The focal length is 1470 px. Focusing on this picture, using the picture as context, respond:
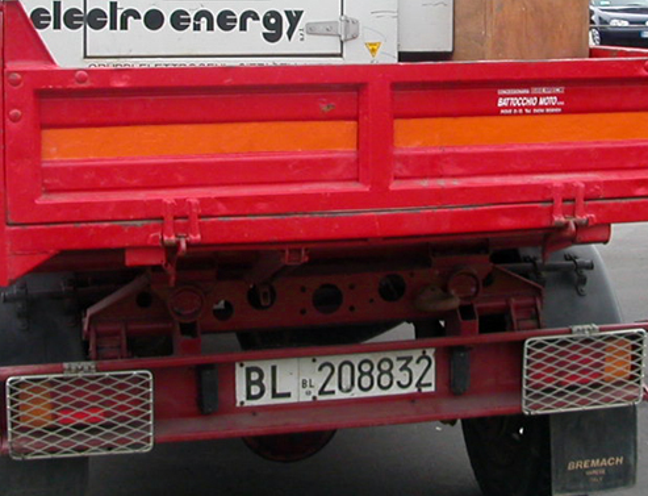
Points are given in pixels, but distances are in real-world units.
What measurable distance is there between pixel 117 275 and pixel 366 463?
1.56m

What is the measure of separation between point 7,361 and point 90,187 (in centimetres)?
75

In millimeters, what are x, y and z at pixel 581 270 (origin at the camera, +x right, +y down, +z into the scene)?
(830, 72, 4721)

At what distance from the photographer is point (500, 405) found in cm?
436

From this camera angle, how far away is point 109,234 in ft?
12.3

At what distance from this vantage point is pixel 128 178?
3.77 metres

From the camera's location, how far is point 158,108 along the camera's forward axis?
3.77 m

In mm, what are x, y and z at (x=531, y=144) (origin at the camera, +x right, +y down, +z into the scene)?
(573, -286, 4032)

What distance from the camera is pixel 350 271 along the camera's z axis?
4427 mm

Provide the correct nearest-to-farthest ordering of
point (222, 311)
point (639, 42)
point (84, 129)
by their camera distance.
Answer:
point (84, 129), point (222, 311), point (639, 42)

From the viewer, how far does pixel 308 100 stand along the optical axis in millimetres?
3872

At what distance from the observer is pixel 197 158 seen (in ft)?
12.5

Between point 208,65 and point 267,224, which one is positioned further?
point 208,65

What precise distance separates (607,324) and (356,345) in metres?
0.83

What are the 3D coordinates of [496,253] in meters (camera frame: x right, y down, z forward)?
(0.55, 0.02, 4.69)

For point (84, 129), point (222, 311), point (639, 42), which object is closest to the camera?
point (84, 129)

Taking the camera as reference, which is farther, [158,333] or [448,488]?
[448,488]

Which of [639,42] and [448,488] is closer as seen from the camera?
[448,488]

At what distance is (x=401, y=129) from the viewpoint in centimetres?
394

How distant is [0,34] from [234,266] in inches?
40.5

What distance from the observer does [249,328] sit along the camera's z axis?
4423mm

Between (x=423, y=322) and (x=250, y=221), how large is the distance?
3.46 ft

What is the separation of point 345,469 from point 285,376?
135 cm
